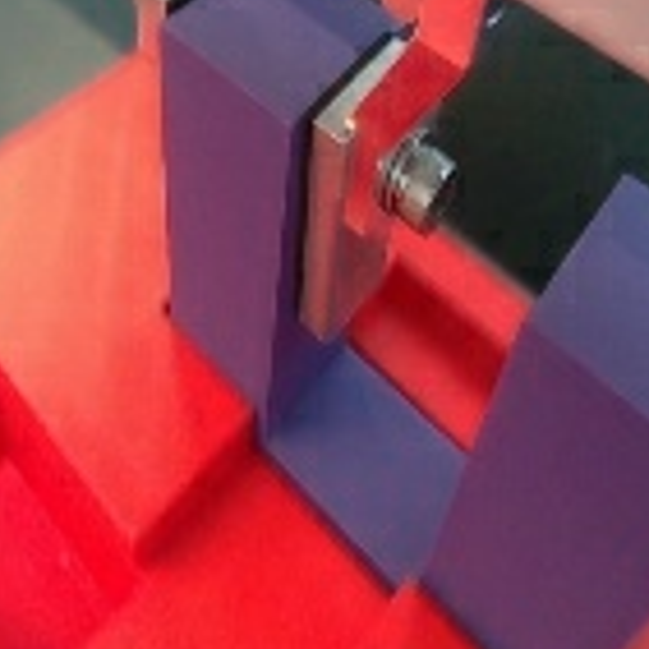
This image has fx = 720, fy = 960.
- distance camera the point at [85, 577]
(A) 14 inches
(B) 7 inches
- B
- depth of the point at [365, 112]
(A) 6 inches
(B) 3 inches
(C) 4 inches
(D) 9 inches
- C
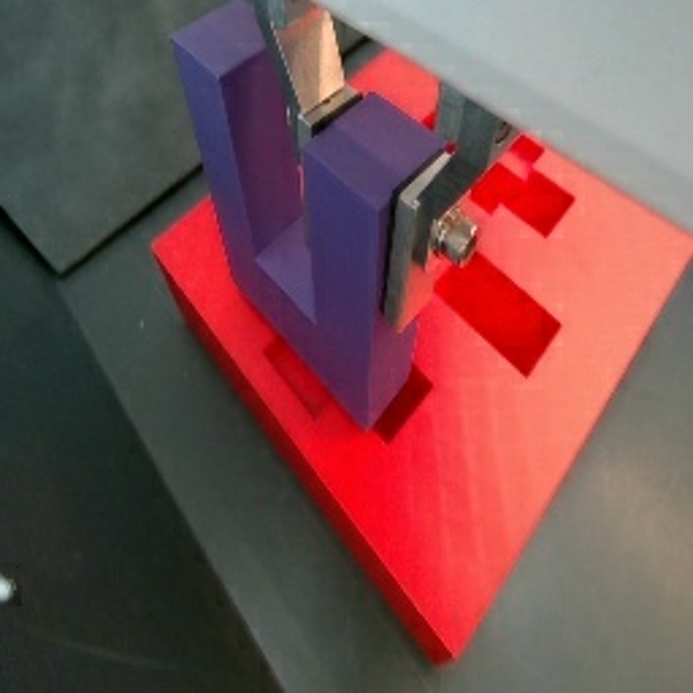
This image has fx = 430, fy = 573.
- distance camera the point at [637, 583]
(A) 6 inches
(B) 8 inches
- B
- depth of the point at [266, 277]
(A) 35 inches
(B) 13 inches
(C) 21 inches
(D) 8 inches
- D
